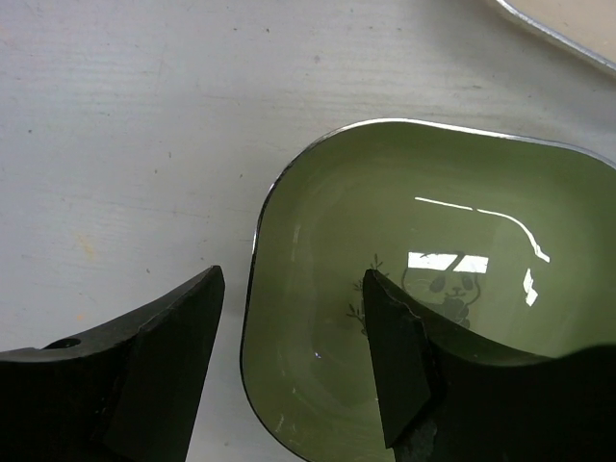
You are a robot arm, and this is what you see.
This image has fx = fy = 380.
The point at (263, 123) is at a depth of 16.4 centimeters.
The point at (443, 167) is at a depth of 15.4 centimeters.
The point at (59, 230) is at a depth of 18.7 centimeters.
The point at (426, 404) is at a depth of 7.6 centimeters.
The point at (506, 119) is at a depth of 15.3 centimeters.
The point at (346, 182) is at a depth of 16.3 centimeters.
